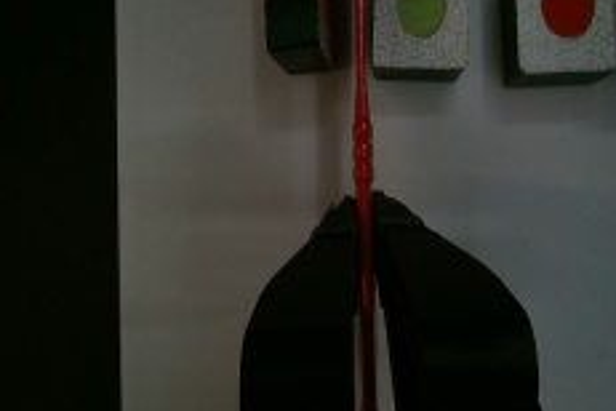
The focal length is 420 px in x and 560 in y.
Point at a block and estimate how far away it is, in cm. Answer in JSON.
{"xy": [420, 28], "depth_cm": 14.8}
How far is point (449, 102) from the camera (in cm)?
17.5
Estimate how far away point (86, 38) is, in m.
0.198
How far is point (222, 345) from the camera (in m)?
0.185
